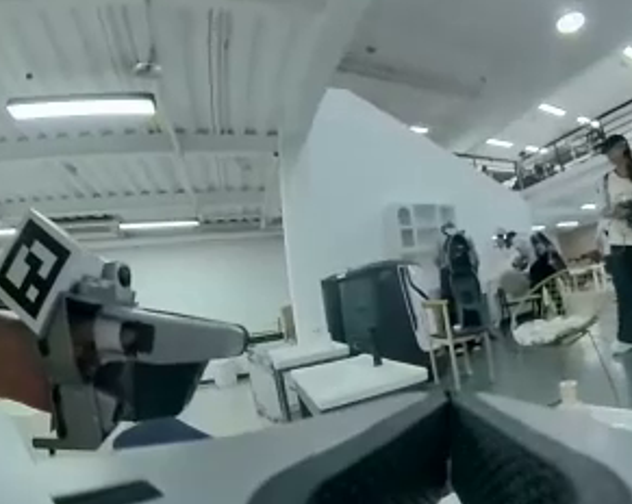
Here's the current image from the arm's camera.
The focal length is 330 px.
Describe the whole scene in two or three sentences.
This is a large indoor space with a high white ceiling, bright lights and a white partition wall. A device with a black-and-white marker is on the left, and white tables, a dark screen-like panel and wooden chairs are in the middle. A person stands on the right, and a railing runs along an upper level behind them.
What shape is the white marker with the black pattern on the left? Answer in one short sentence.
The marker is square.
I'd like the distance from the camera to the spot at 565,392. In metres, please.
0.41 metres or so.
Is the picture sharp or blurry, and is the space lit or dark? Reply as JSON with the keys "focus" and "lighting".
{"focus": "blurry", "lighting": "lit"}
